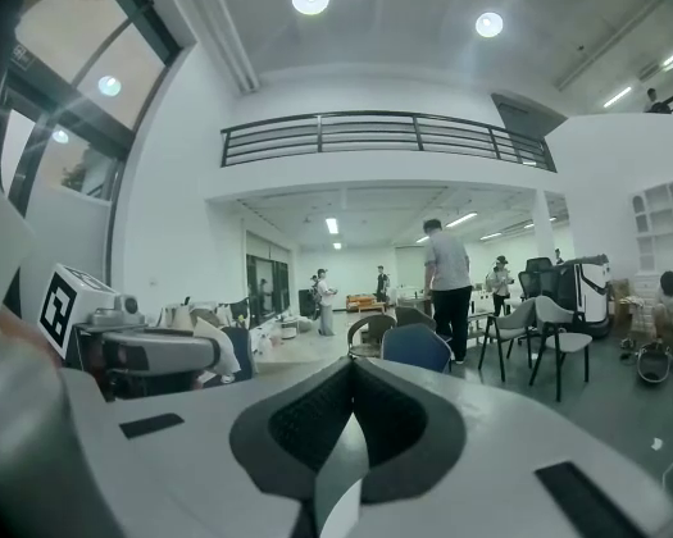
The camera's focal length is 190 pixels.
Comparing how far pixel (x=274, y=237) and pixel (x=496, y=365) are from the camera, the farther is pixel (x=274, y=237).
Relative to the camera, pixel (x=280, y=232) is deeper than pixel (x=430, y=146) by 9.3 feet.
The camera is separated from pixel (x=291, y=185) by 7.9 feet.
